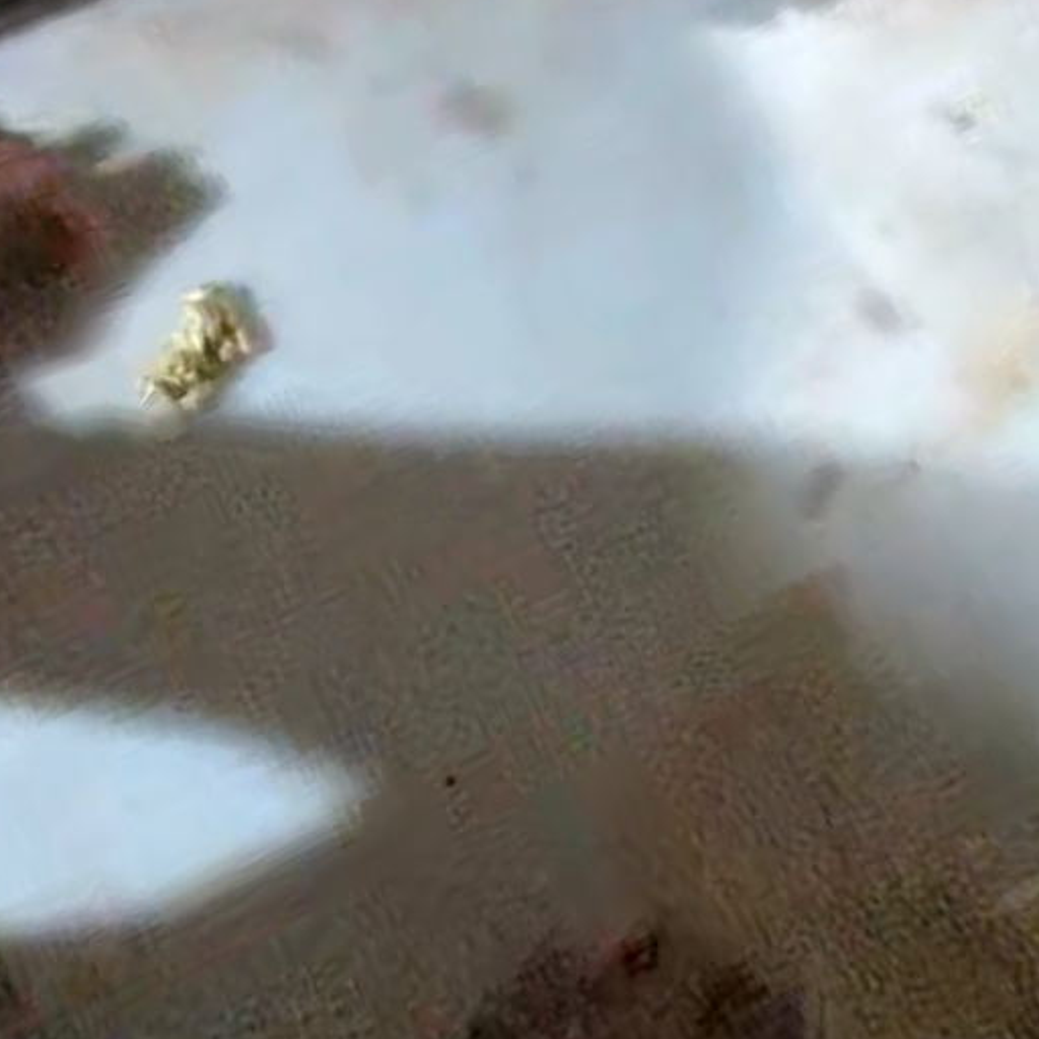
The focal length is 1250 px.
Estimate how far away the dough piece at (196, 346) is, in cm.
55.0
